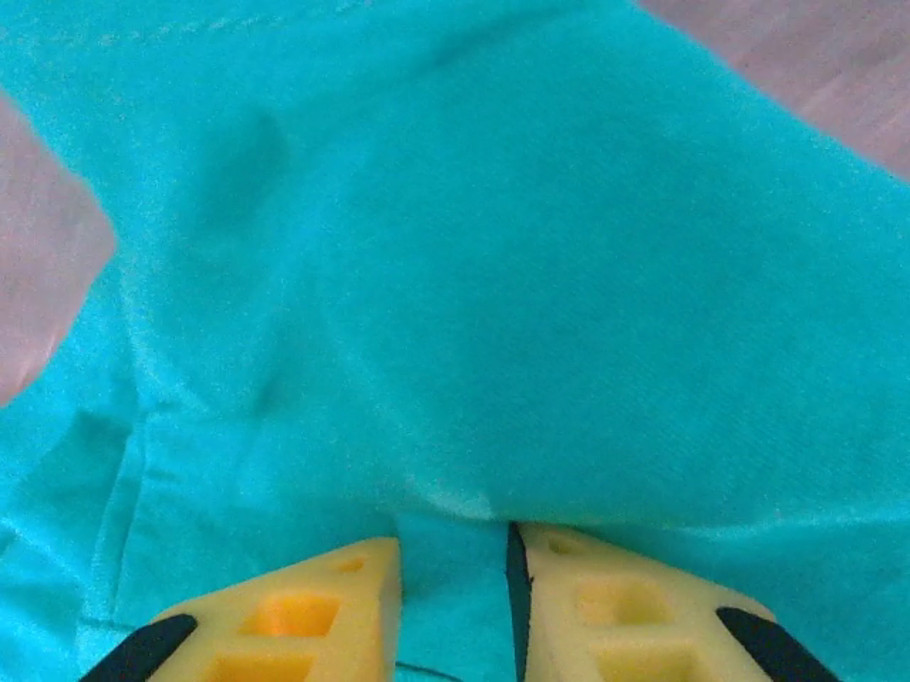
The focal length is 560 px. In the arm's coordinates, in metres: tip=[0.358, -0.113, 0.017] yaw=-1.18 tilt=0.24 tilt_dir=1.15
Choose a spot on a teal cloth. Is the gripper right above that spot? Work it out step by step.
Teal cloth: at (465, 266)
Going straight down, the gripper lands at: (460, 531)
Offset right in the image ≈ 0.002 m
Offset up in the image ≈ 0.047 m
Image right, in the arm's axes = (cos(yaw), sin(yaw)) = (cos(-1.18), sin(-1.18)) = (0.381, -0.925)
Image up, in the arm's axes = (-sin(yaw), cos(yaw)) = (0.925, 0.381)
Move = offset right × image right + offset up × image up = 0.002 × (0.381, -0.925) + 0.047 × (0.925, 0.381) = (0.044, 0.016) m
Goal = tip + move = (0.358, -0.113) + (0.044, 0.016) = (0.402, -0.097) m
Distance to move = √(0.044² + 0.016²) = 0.047 m
Lined up (within 0.02 m)? 0.047 ≥ 0.02, so no
